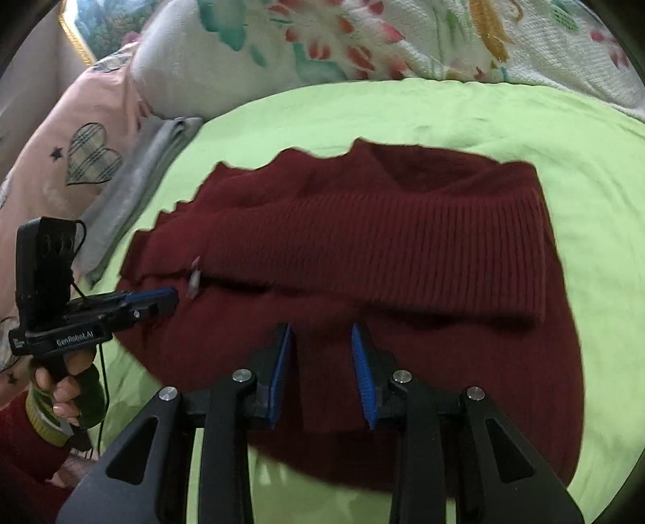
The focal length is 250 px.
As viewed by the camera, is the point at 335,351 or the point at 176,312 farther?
the point at 176,312

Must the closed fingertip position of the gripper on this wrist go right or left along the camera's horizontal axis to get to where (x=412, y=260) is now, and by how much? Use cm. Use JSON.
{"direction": "right", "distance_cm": 4.5}

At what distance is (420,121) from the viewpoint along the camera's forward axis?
0.704ft

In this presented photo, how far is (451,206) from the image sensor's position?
11.7 centimetres

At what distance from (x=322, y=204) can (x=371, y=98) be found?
0.757ft

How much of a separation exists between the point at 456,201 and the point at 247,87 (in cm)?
46.9

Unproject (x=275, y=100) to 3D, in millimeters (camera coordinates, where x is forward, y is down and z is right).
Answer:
(365, -292, -77)

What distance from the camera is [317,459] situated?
0.323 feet

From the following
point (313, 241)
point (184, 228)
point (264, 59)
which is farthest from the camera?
point (264, 59)

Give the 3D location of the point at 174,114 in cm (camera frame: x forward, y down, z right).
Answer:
(51.0, -41.8, -40.3)

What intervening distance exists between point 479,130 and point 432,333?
0.196 meters

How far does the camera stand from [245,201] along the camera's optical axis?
20.7 cm

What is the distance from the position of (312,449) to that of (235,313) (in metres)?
0.094

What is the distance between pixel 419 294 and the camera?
0.111 m

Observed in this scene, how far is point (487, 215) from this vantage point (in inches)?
4.19

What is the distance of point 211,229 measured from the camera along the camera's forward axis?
0.179m

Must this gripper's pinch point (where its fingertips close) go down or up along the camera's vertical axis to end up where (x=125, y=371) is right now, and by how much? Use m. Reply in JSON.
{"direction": "down", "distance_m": 0.093}

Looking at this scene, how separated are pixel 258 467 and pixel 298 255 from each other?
5.80 inches

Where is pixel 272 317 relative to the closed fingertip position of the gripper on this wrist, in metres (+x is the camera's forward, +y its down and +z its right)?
(0.009, -0.006, -0.027)

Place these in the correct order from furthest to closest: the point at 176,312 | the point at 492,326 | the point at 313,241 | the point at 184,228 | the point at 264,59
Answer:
the point at 264,59 → the point at 184,228 → the point at 176,312 → the point at 313,241 → the point at 492,326

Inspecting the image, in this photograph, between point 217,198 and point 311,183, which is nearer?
point 311,183

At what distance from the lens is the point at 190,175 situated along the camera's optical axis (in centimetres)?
39.0

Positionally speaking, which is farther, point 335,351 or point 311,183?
point 311,183

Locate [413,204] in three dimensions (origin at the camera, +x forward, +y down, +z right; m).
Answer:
(0.125, -0.033, 0.052)

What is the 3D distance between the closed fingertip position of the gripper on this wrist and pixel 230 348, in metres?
0.056

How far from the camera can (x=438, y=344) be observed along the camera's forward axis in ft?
0.347

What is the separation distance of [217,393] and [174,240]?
0.586 ft
